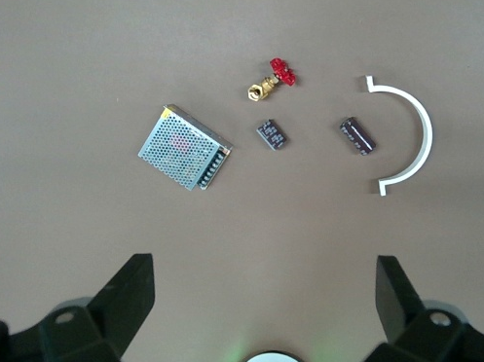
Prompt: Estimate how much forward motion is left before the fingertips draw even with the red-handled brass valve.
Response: Looking down the gripper's axis, the fingertips are behind the red-handled brass valve by 0.434 meters.

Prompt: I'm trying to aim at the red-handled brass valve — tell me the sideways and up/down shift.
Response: Lining up the fingers on the red-handled brass valve means moving them 0.002 meters right and 0.115 meters up.

